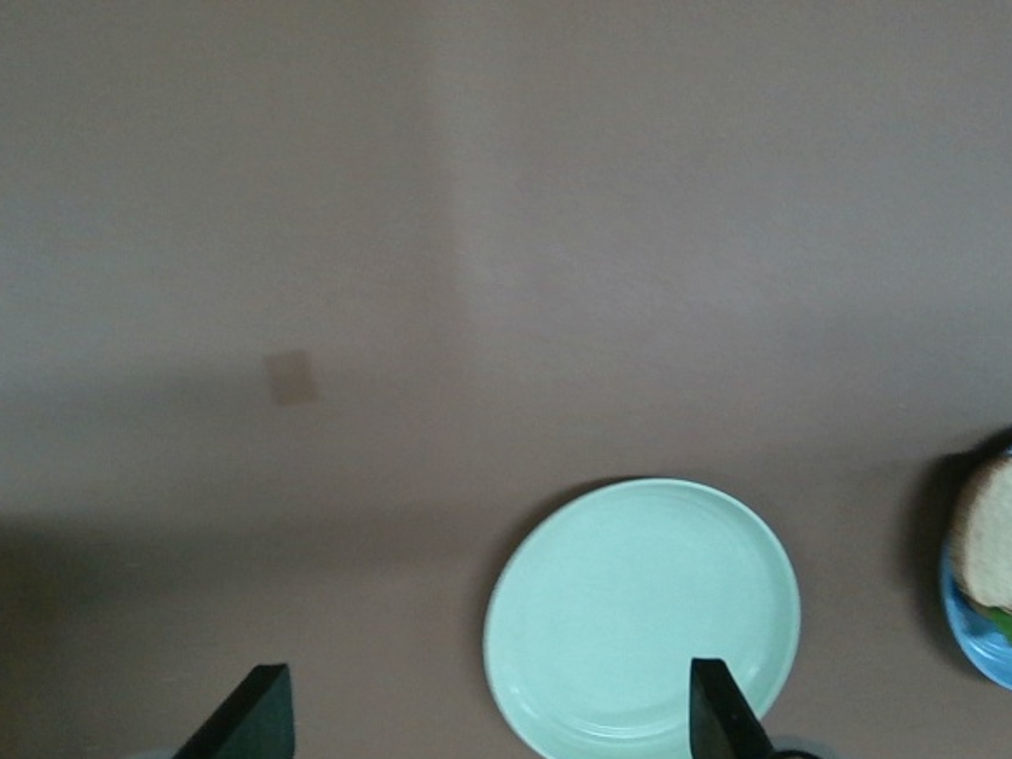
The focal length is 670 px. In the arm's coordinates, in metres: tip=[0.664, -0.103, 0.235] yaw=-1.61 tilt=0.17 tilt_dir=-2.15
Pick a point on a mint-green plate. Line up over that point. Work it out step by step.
Mint-green plate: at (648, 576)
Where the gripper would land: (462, 458)
Gap right in the image ≈ 0.114 m
Gap up in the image ≈ -0.081 m
Image right, in the arm's axes = (cos(yaw), sin(yaw)) = (cos(-1.61), sin(-1.61)) = (-0.039, -0.999)
Image up, in the arm's axes = (-sin(yaw), cos(yaw)) = (0.999, -0.039)
Move = gap right × image right + gap up × image up = 0.114 × (-0.039, -0.999) + (-0.081) × (0.999, -0.039) = (-0.085, -0.111) m
New position = tip + move = (0.664, -0.103) + (-0.085, -0.111) = (0.579, -0.214) m
Distance to move = √((-0.085)² + (-0.111)²) = 0.140 m
Lined up already (within 0.02 m)? 0.140 ≥ 0.02, so no
